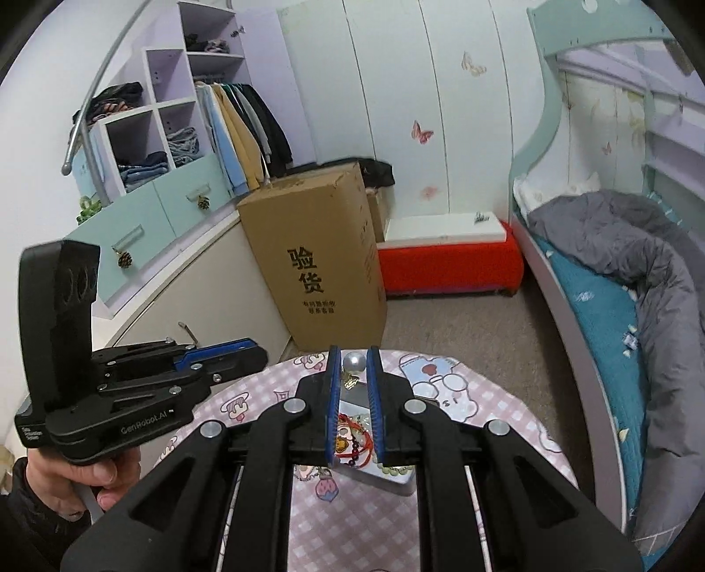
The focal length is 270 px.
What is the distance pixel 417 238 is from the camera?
4.345 ft

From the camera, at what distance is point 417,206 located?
4.978ft

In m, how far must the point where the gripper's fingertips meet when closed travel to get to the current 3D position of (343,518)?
0.223

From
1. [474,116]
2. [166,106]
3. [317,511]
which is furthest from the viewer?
[474,116]

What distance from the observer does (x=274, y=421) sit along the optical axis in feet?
0.229

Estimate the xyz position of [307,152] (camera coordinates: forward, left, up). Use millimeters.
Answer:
(1364, 245, 747)

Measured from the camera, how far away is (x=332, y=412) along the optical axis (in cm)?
7.9

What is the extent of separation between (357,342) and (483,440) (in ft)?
4.018

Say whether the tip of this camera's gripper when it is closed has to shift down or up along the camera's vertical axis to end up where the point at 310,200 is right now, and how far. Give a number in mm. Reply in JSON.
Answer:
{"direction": "up", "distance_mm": 325}

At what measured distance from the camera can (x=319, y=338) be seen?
1.301 m

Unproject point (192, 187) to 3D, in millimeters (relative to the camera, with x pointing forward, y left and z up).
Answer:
(865, 611, 383)

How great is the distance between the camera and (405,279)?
4.637 feet

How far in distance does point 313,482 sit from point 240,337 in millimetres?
860

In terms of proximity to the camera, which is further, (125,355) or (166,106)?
(166,106)

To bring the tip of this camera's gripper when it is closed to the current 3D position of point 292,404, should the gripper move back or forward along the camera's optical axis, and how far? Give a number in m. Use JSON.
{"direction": "back", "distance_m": 0.051}

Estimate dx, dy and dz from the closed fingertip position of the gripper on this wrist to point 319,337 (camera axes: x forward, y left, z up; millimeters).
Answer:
(1170, 156, -208)

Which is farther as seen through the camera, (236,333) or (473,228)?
(473,228)

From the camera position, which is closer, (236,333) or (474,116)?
(236,333)

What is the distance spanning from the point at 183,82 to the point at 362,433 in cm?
136.5

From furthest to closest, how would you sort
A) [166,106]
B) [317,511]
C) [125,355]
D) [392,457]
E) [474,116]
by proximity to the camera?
1. [474,116]
2. [166,106]
3. [317,511]
4. [125,355]
5. [392,457]

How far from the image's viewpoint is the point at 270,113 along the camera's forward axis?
1.190 m

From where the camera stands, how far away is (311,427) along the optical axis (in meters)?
0.072

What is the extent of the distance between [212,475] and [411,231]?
143.2cm

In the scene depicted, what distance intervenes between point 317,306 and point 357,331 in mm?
213

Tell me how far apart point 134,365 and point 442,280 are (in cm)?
138.0

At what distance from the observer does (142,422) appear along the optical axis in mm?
75

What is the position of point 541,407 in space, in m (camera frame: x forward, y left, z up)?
(0.819, -0.763, -0.485)
